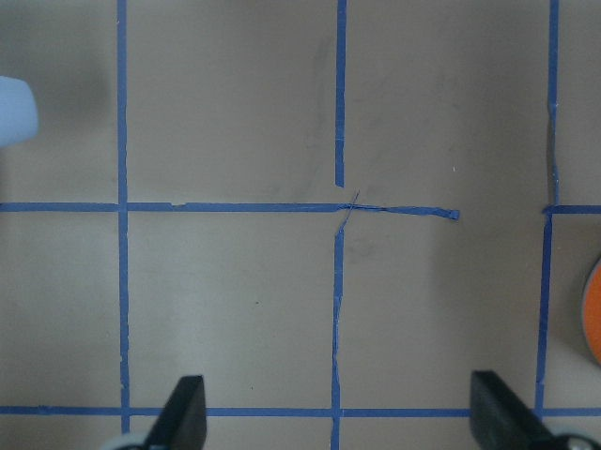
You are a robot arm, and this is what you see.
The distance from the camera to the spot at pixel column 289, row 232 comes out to 19.4 inches.
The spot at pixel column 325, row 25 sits 18.9 inches from the camera.
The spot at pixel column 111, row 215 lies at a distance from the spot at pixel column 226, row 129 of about 6.4 inches.
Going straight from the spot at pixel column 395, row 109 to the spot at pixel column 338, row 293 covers 8.6 inches.
